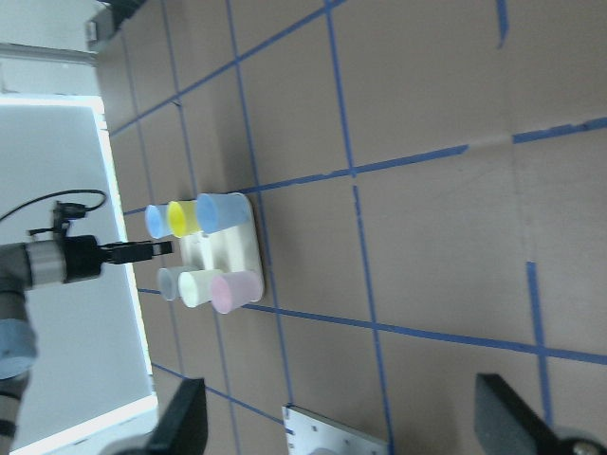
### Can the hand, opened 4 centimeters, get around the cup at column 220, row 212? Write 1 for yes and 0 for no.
0

